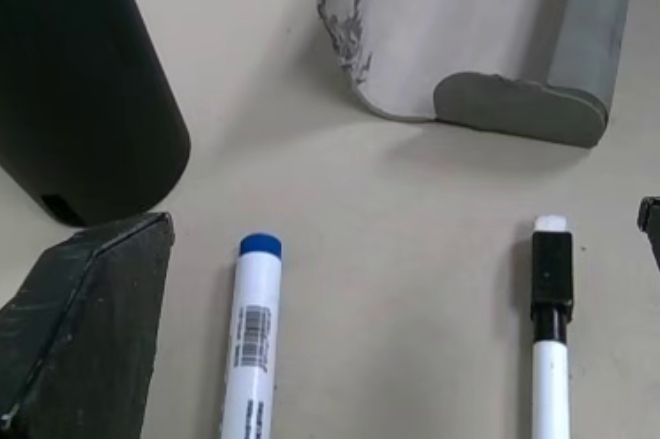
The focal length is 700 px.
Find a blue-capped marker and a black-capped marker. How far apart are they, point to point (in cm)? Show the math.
Blue-capped marker: at (248, 363), depth: about 17.8 cm
Black-capped marker: at (545, 363), depth: about 17.3 cm
Difference across the image: about 7.4 cm
Depth difference = 17.8 - 17.3 = 0.5 cm
Total distance = sqrt(difference across the image^2 + depth difference^2) = sqrt(7.4^2 + 0.5^2) = 7.4 cm
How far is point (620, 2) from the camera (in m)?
0.23
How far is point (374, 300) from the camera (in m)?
0.20
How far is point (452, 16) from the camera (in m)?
0.27
